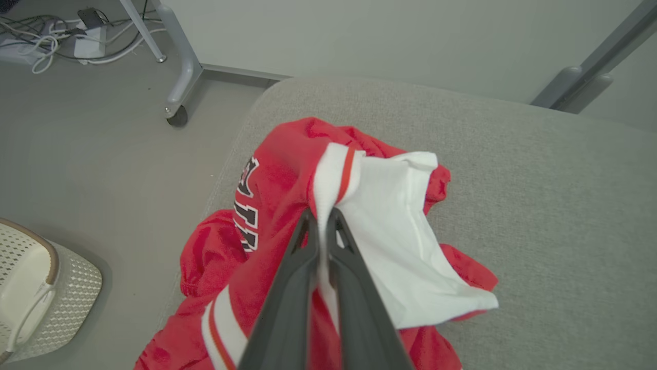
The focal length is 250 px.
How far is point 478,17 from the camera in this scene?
18.46 inches

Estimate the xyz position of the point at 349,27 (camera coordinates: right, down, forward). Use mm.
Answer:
(44, -371, 541)

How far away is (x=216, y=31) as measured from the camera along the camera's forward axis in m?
0.609

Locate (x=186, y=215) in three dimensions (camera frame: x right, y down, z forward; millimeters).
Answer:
(-370, 47, 644)

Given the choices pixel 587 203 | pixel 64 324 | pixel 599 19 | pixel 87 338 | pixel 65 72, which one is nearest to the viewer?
pixel 587 203

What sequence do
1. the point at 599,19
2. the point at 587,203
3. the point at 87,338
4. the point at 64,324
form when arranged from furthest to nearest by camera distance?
the point at 87,338 → the point at 64,324 → the point at 599,19 → the point at 587,203

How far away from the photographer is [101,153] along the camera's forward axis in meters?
0.724

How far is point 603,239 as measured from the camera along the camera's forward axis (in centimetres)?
21.6

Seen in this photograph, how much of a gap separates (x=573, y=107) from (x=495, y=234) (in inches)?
24.03

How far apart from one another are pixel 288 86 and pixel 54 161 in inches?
34.58

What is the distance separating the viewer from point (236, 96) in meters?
0.806

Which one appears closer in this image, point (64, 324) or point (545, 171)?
point (545, 171)

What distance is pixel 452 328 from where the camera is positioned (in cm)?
19.0

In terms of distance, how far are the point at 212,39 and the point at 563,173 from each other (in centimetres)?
76.8

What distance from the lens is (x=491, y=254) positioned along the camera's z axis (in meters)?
0.213

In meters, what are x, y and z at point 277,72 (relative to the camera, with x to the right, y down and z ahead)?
(-0.142, -0.342, 0.687)

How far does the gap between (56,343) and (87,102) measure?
75.0 cm

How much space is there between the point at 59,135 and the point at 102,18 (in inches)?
23.72

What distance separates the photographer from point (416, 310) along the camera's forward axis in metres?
0.129

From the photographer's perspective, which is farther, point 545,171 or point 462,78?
point 462,78

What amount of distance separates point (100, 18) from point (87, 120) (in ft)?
1.752

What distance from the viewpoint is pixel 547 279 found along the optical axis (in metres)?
0.202

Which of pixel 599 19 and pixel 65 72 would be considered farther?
pixel 65 72
